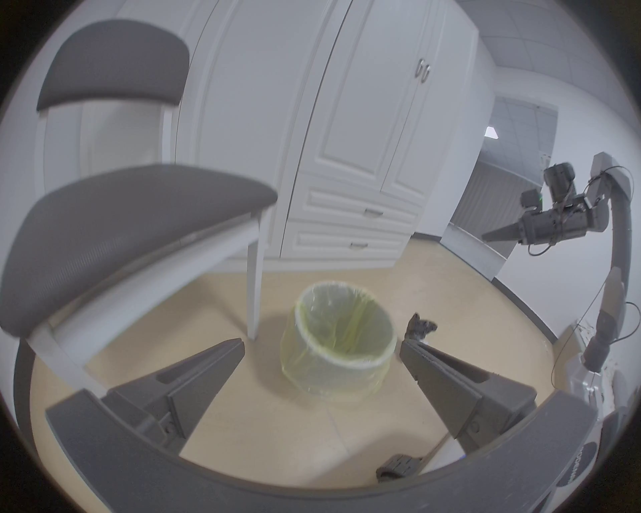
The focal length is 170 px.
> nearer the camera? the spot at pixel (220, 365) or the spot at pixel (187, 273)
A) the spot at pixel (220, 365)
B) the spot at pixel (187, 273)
A
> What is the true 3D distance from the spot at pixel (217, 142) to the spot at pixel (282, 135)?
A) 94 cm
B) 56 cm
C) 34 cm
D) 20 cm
D
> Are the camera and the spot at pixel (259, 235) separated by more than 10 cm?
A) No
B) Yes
B
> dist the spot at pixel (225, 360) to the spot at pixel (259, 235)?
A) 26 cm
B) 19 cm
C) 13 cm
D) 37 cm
A
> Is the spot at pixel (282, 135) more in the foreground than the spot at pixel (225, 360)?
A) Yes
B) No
B
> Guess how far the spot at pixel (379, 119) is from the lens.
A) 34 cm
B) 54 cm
B
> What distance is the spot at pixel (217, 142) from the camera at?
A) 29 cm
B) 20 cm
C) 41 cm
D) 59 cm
C
